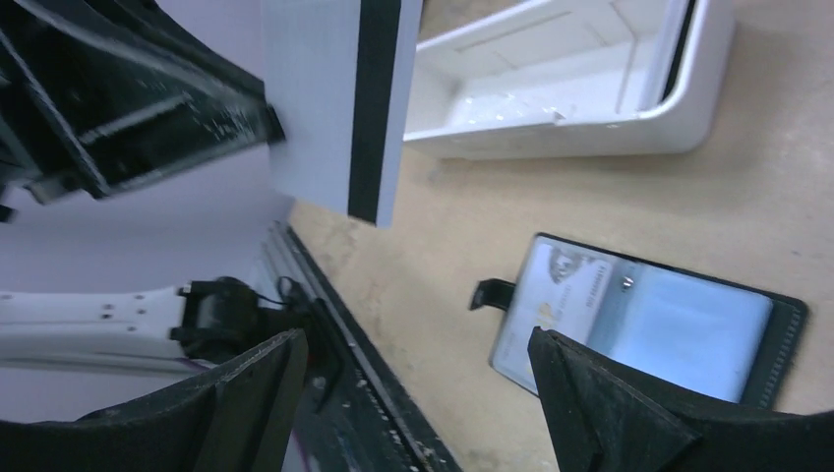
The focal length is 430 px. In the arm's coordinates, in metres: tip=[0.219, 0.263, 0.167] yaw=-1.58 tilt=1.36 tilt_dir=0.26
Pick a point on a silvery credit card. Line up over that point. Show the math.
Silvery credit card: pixel (565, 272)
Spot straight below the gripper: (633, 360)
Error right in the picture ≈ -0.024 m
Error up in the picture ≈ 0.055 m
Picture right, in the arm's axes = (cos(yaw), sin(yaw)) = (cos(-1.58), sin(-1.58)) = (-0.009, -1.000)
Picture up, in the arm's axes = (-sin(yaw), cos(yaw)) = (1.000, -0.009)
Move = error right × picture right + error up × picture up = -0.024 × (-0.009, -1.000) + 0.055 × (1.000, -0.009) = (0.055, 0.024) m
Target = tip + move = (0.219, 0.263) + (0.055, 0.024) = (0.274, 0.287) m
Distance to move = √(0.055² + 0.024²) = 0.060 m
Lined up before moving (within 0.02 m)? 0.060 ≥ 0.02, so no
